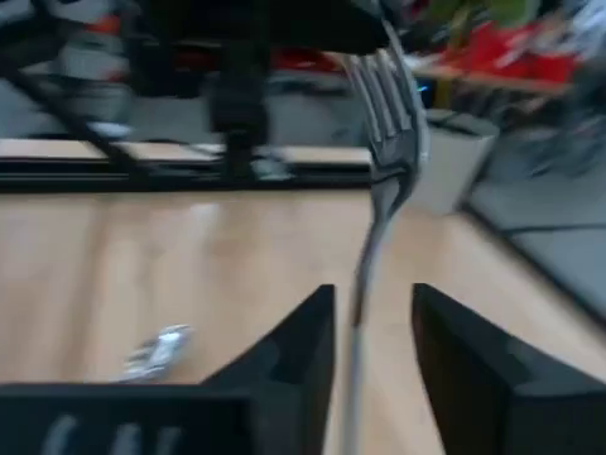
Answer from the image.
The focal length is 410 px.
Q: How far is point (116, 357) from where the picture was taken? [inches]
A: ~13.8 inches
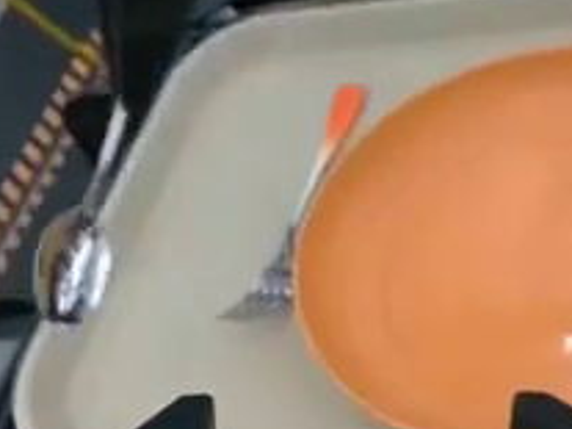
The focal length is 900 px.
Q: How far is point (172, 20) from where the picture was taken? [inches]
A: ~15.8 inches
